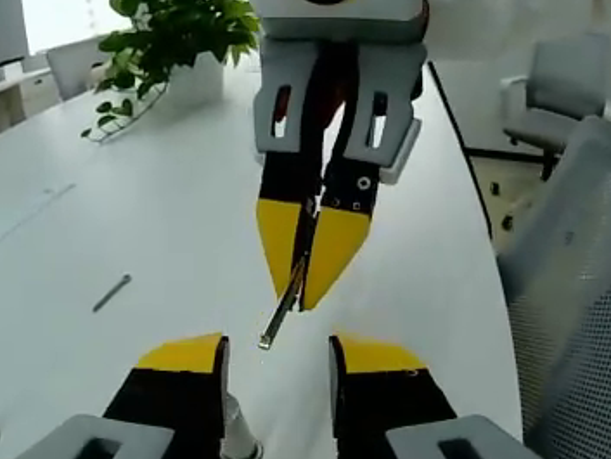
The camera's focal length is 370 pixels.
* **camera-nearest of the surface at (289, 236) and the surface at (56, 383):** surface at (289, 236)
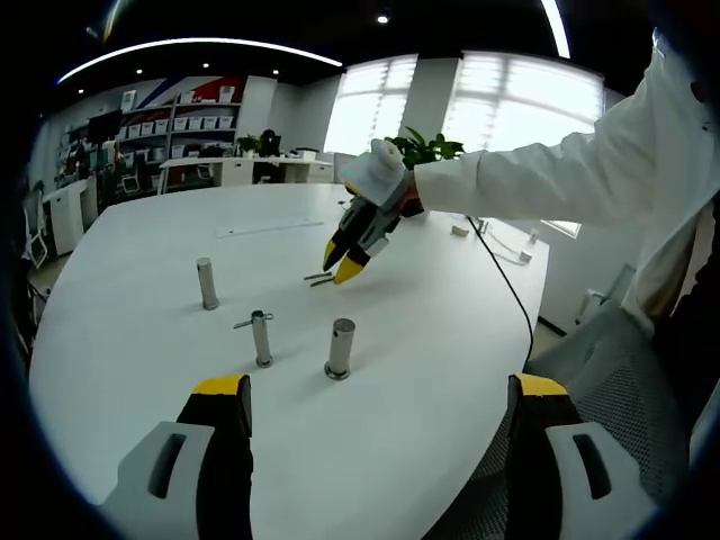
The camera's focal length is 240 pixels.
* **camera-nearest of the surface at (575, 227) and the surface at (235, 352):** surface at (235, 352)
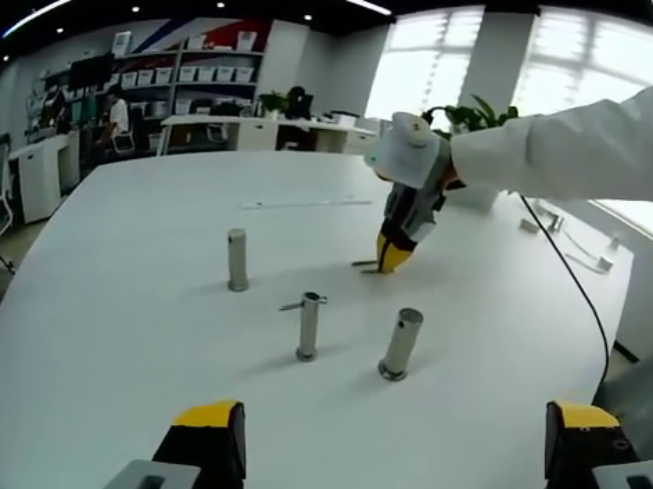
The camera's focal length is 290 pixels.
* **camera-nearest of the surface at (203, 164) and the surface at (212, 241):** surface at (212, 241)
